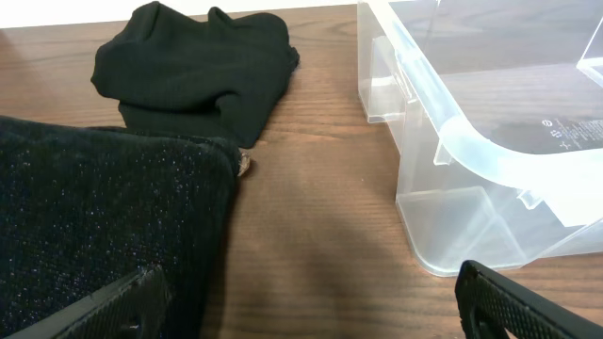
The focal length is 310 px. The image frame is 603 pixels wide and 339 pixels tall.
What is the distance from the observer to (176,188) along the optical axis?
0.683 ft

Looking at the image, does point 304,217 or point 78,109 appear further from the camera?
point 78,109

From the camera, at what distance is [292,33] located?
47.8 cm

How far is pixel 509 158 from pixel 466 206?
45 mm

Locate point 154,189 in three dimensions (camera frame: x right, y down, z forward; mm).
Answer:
(-102, 13, 207)

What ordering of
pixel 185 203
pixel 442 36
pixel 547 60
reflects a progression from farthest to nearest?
pixel 547 60
pixel 442 36
pixel 185 203

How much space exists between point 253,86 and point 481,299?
0.918ft

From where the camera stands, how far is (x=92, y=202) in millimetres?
202

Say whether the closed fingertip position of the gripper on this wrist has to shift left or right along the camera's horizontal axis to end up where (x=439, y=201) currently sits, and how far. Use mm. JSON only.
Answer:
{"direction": "right", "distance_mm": 74}

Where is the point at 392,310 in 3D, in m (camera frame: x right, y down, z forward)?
(0.059, 0.094, 0.203)

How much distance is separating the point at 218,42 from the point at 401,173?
0.270 m

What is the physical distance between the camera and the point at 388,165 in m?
0.288

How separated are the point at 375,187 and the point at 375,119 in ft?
0.296

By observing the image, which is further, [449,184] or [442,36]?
[442,36]

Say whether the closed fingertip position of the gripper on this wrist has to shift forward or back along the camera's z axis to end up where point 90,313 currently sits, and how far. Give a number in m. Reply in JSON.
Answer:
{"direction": "back", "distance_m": 0.027}

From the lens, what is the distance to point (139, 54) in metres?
0.298

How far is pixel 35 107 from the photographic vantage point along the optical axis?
381mm

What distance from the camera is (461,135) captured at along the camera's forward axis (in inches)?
4.73

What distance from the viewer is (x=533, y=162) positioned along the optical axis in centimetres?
11.2

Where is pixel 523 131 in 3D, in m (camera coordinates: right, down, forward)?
(0.218, -0.039, 0.302)

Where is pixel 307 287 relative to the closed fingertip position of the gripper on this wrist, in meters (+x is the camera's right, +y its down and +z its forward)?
(0.004, 0.050, 0.121)

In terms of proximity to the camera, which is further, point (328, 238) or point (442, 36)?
point (442, 36)

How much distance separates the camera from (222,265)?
230 mm

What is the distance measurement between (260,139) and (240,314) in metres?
0.172

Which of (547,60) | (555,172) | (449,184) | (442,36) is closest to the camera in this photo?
(555,172)

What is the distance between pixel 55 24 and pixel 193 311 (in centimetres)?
64.3

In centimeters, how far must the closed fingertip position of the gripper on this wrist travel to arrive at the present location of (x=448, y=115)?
8.9
